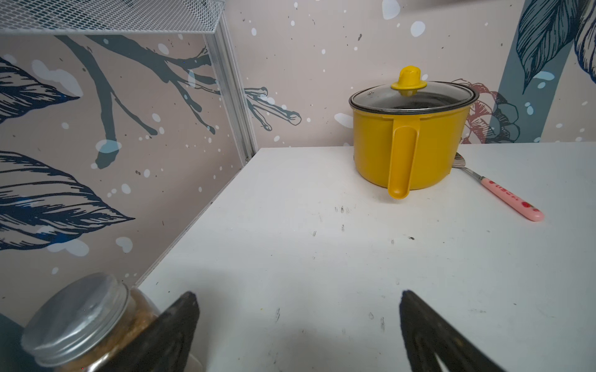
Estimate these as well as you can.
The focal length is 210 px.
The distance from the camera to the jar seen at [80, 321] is 11.1 centimetres.
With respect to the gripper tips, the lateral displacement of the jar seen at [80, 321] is 11.5 centimetres to the left.
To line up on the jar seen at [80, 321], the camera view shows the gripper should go down.
